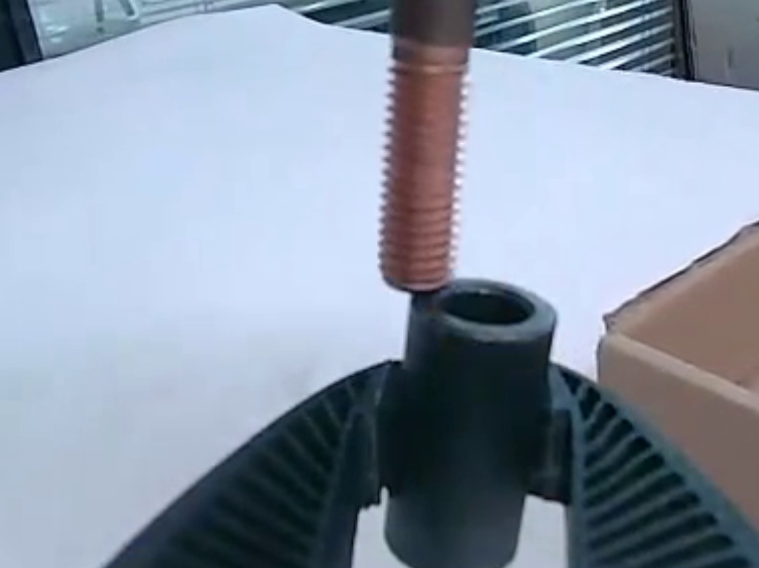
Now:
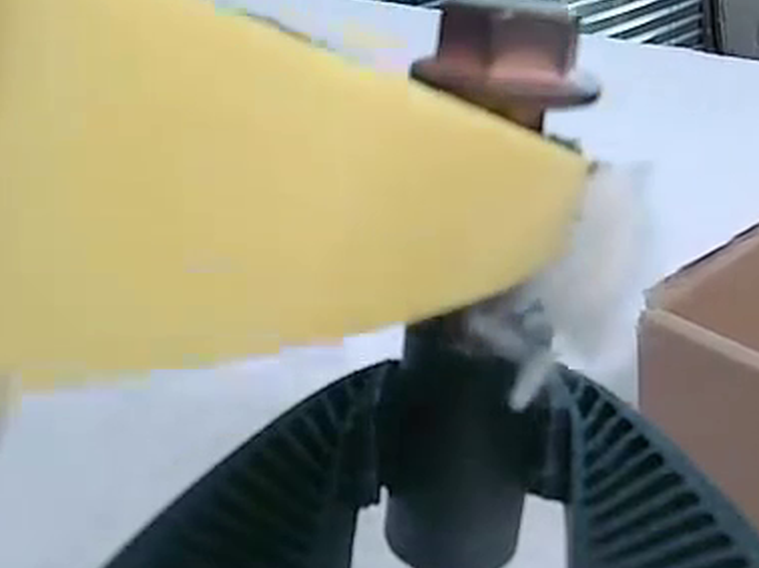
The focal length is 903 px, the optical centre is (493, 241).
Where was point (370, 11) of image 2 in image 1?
[343, 37]
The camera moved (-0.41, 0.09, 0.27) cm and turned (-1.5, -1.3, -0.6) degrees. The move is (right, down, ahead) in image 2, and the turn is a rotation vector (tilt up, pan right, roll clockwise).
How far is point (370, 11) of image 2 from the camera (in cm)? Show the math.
In image 1: (343, 37)
Lens distortion: small
Corrected for the turn = (343, 37) rotated by (1.5, 1.3, 0.6) degrees = (365, 11)
Disparity in x = 365 − 370 = -5 px, too small to triangulate
Depth ≈ 59.9 cm
